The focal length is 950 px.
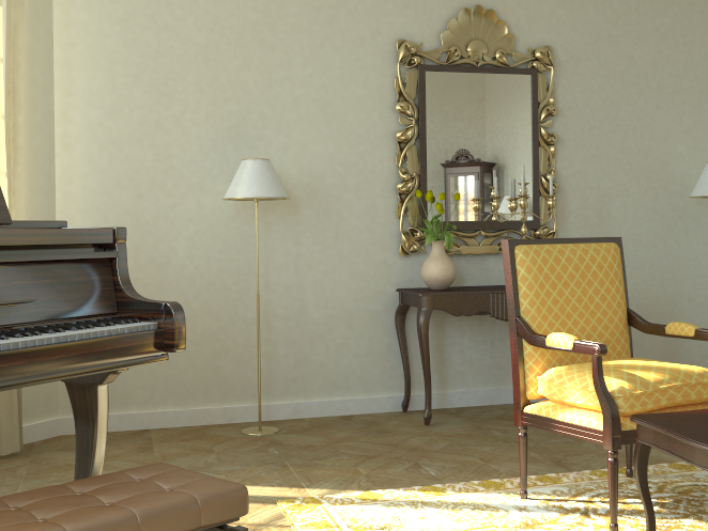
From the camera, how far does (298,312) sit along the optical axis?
19.1 feet

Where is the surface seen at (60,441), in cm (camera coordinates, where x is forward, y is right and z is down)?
(531, -161, 97)

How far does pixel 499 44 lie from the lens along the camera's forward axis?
6066mm

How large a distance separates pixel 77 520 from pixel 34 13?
13.4 feet

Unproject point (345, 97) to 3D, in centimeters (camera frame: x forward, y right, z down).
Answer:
(585, -5, -104)

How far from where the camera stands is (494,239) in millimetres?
6086

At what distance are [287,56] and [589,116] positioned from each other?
6.78 feet

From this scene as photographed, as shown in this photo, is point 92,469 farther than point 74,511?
Yes

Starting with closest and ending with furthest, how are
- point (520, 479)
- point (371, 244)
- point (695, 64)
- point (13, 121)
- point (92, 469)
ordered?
1. point (92, 469)
2. point (520, 479)
3. point (13, 121)
4. point (371, 244)
5. point (695, 64)

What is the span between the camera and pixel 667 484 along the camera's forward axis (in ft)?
13.5

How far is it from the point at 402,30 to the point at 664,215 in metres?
2.21

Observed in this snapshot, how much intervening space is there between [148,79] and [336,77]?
1.13 meters

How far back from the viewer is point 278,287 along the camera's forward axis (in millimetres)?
5781

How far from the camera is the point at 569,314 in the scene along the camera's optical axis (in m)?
4.02

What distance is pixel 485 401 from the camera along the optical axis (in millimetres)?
6111

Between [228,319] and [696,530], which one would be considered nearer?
[696,530]

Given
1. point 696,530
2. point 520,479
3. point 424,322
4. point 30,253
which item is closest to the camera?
point 30,253

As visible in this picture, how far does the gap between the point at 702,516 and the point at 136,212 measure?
3.47m

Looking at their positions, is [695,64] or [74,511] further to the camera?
[695,64]

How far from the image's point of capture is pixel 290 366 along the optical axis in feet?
19.1

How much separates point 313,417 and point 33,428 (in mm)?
1602

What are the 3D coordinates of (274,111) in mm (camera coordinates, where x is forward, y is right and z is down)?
(5740, -482, -935)

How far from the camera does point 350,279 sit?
232 inches
